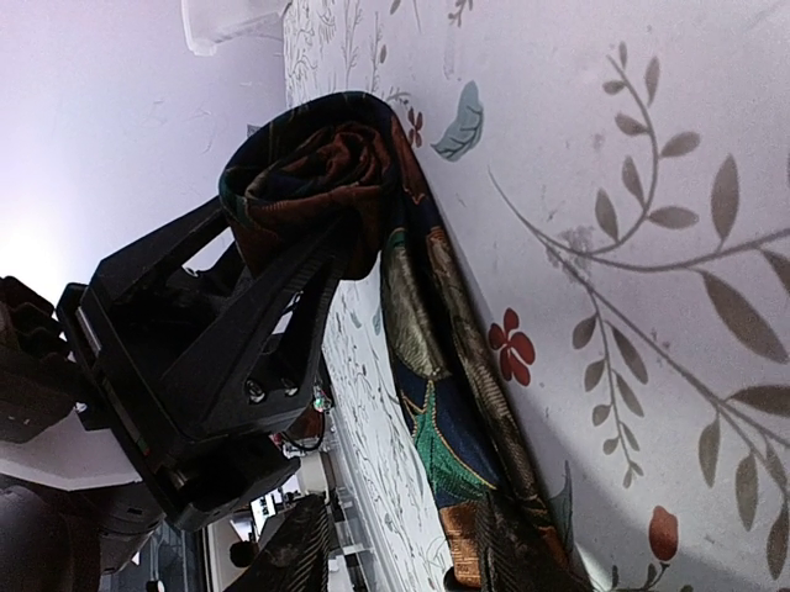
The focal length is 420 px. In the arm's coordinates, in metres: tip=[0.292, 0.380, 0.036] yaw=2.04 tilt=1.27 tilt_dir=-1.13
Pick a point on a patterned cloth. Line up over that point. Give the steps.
Patterned cloth: at (333, 157)
Spot straight below the gripper: (456, 492)
Offset right in the image ≈ -0.070 m
Offset up in the image ≈ 0.074 m
Image right, in the arm's axes = (cos(yaw), sin(yaw)) = (cos(2.04), sin(2.04)) = (-0.452, 0.892)
Image up, in the arm's axes = (-sin(yaw), cos(yaw)) = (-0.892, -0.452)
Move = offset right · image right + offset up · image up = -0.070 · (-0.452, 0.892) + 0.074 · (-0.892, -0.452) = (-0.034, -0.096) m
Goal = tip + move = (0.292, 0.380) + (-0.034, -0.096) = (0.258, 0.284) m
Length of the move = √((-0.034)² + (-0.096)²) = 0.102 m
Lined up before the move (within 0.02 m)? 0.102 ≥ 0.02, so no
